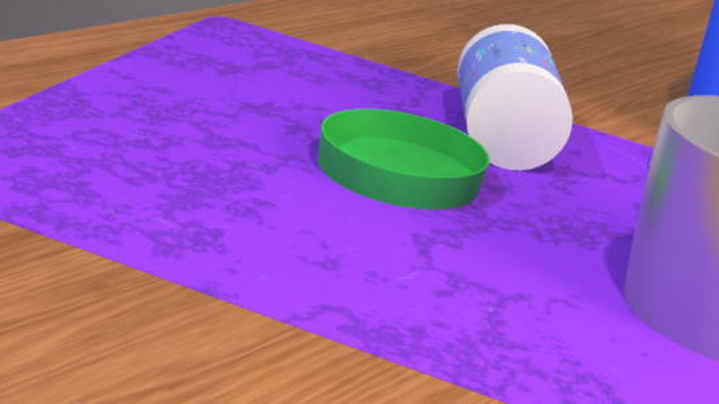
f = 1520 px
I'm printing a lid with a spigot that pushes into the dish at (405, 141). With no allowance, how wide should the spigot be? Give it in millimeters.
90 millimetres

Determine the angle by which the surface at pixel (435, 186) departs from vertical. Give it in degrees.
4°

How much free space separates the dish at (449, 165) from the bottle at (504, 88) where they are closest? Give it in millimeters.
5 millimetres

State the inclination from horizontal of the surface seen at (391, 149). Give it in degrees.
0°

